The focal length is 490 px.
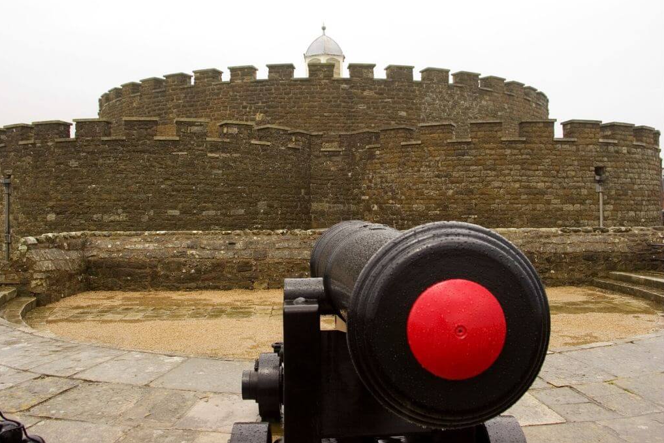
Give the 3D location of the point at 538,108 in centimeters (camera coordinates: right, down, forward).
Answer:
(888, -488, 2105)

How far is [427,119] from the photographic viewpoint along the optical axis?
18.2 metres

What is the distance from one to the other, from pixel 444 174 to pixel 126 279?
28.7 ft

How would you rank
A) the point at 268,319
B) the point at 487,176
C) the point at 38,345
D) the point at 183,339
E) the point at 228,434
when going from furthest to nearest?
1. the point at 487,176
2. the point at 268,319
3. the point at 183,339
4. the point at 38,345
5. the point at 228,434

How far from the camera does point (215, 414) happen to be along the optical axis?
294 centimetres

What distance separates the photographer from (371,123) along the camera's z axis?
58.2 feet

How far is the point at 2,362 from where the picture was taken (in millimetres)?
3856

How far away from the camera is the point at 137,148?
12.8 m

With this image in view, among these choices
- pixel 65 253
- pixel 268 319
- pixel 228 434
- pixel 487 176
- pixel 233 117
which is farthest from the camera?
pixel 233 117

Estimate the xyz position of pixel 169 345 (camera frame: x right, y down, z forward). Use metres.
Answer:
(-1.60, 1.22, 4.82)

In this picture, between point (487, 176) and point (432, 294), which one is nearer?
point (432, 294)

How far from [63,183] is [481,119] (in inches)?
566

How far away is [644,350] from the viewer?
4.37m

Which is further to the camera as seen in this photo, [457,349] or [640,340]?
[640,340]

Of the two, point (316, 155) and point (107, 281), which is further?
point (316, 155)

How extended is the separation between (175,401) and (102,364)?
1.08 metres

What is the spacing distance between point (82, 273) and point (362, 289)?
310 inches

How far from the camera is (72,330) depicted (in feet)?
17.9

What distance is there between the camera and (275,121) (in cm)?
1753

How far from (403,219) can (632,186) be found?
666 centimetres

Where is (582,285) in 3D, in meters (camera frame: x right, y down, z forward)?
(4.52, 1.15, 8.85)

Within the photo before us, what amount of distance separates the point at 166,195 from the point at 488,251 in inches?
493

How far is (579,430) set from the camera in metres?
2.77
